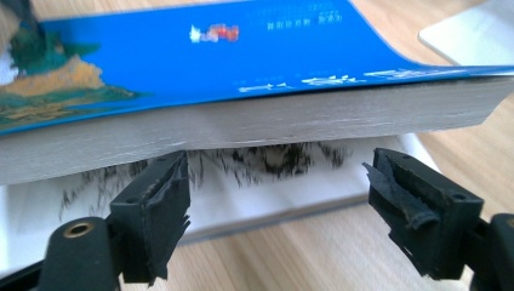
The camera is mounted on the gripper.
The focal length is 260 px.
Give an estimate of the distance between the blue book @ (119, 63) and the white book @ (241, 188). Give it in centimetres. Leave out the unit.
10.6
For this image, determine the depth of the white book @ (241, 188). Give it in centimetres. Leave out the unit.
15.4
